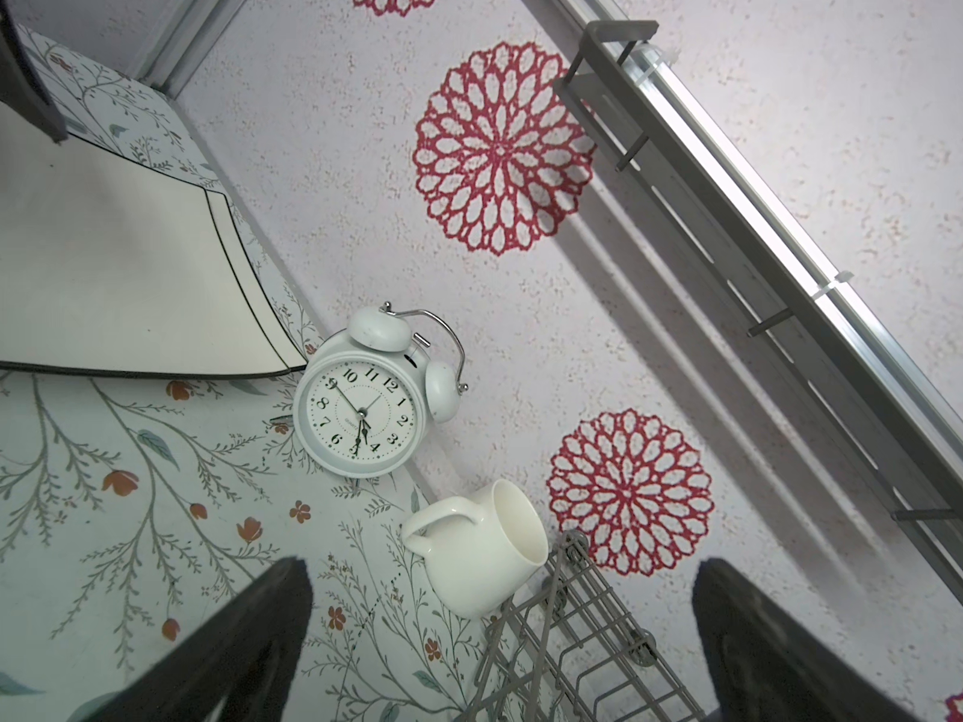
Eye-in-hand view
Operator: What's the approach-axis offset to the dish rack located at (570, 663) from the fingertips? Answer in a sentence.
Robot: Moving straight along its axis, the tool tip reaches the level of the dish rack after 7.6 inches.
Operator: In a straight line, how far is the white mug from the fingertips? Answer in a sentence.
Robot: The white mug sits 10.6 inches from the gripper's fingertips.
Operator: what's the forward distance to the white alarm clock from the fingertips along the tool axis
Answer in a sentence.
Robot: The axial distance from the jaws to the white alarm clock is 8.4 inches.
